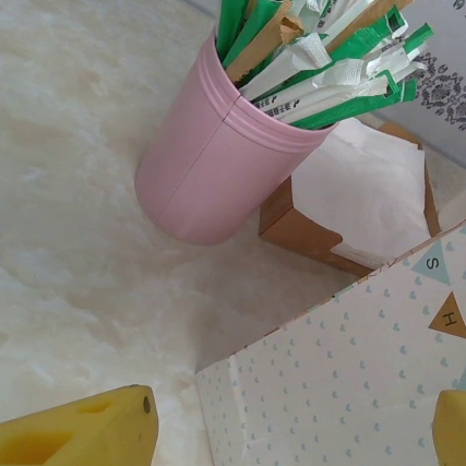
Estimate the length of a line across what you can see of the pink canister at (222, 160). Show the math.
True size ≈ 9.3 cm
Edges: (167, 116), (267, 196)
Apparent size = √((267 − 167)² + (196 − 116)²) = 128 px
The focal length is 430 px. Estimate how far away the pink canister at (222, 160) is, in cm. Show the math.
Depth = focal length × true size ÷ apparent size = 430 × 9.3 ÷ 128 = 31.2 cm
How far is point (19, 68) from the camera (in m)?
0.35
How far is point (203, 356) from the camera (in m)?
0.33
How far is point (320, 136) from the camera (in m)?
0.29
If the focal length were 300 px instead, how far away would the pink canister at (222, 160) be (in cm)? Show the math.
Depth = focal length × true size ÷ apparent size = 300 × 9.3 ÷ 128 = 21.8 cm
